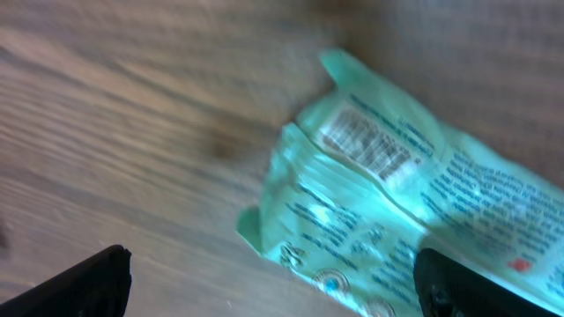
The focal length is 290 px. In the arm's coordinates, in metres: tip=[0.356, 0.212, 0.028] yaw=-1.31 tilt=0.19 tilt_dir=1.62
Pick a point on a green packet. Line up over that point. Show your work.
Green packet: at (389, 186)
Spot straight below the gripper: (291, 215)
Offset right in the image ≈ 0.038 m
Offset up in the image ≈ 0.017 m
Image right, in the arm's axes = (cos(yaw), sin(yaw)) = (cos(-1.31), sin(-1.31)) = (0.258, -0.966)
Image up, in the arm's axes = (-sin(yaw), cos(yaw)) = (0.966, 0.258)
Move = offset right · image right + offset up · image up = 0.038 · (0.258, -0.966) + 0.017 · (0.966, 0.258) = (0.026, -0.032) m
Goal = tip + move = (0.356, 0.212) + (0.026, -0.032) = (0.382, 0.180) m
Distance to move = √(0.026² + (-0.032)²) = 0.041 m
Already lined up (within 0.02 m)? 0.041 ≥ 0.02, so no
